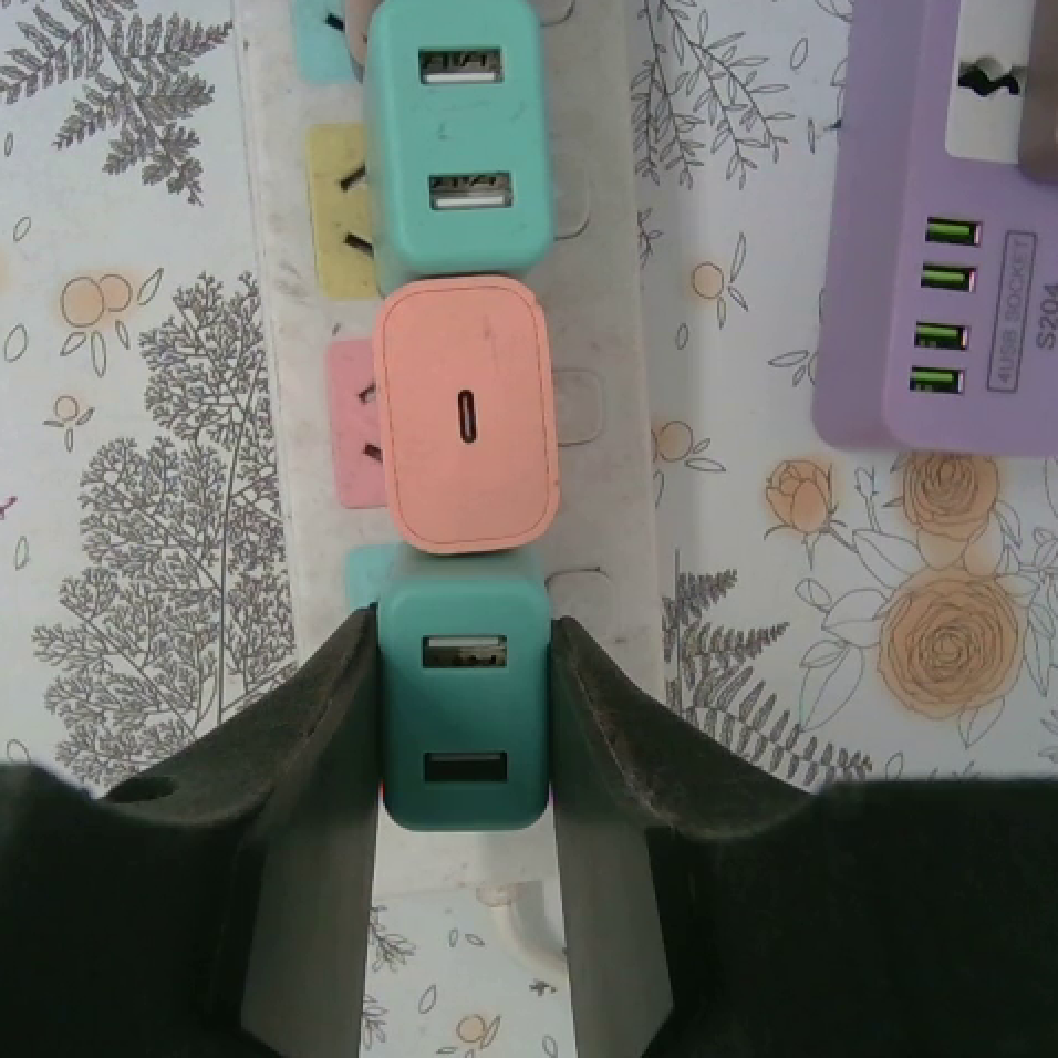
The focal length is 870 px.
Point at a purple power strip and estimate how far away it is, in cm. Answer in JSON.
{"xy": [1032, 306], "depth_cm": 18.6}
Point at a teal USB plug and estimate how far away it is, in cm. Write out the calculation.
Pixel: (461, 620)
Edge pixels: (449, 558), (449, 828)
Span in the image = 828 - 558 = 270 px
Real span ≈ 4.1 cm
Depth = focal length * real span / span in the image = 870 * 4.1 / 270 = 13.2 cm
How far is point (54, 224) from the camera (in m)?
0.196
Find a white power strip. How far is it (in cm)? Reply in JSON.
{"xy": [598, 547], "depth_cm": 18.3}
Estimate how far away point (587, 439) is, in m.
0.180
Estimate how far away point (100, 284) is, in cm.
19.8
